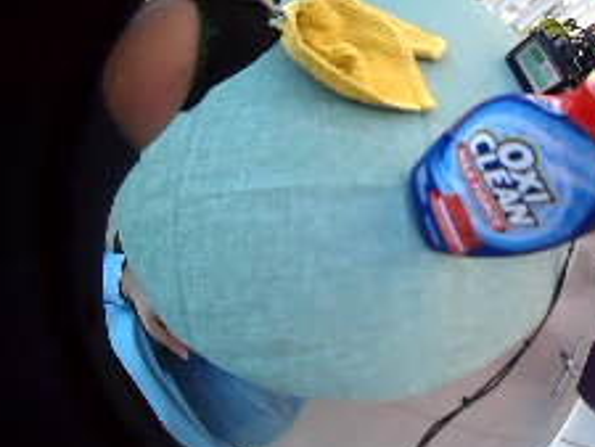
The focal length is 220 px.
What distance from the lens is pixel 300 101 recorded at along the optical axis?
0.616 ft

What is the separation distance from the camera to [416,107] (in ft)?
0.566

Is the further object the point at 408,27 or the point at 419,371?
the point at 408,27

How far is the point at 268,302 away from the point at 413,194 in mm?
142

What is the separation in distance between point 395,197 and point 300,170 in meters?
0.082

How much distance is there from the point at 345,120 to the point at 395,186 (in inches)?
3.04

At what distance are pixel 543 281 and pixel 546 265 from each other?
0.076ft

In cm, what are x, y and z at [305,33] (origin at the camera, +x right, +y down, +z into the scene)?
(-2.0, -19.1, 17.5)

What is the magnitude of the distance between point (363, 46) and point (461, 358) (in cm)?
34.9

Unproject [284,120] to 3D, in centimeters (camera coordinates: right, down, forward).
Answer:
(-1.9, -8.8, 18.5)

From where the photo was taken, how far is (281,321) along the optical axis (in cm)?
15.8

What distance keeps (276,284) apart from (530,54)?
52.1cm

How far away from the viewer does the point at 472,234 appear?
0.110 meters

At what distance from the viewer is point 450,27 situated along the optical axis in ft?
0.670

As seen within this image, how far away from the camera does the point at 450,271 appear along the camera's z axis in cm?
15.3

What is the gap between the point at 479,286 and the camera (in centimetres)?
14.6

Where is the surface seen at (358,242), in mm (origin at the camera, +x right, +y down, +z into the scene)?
(46, 14, 162)

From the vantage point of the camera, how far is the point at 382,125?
0.179 metres

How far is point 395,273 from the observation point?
0.506ft

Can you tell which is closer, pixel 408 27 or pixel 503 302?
pixel 503 302
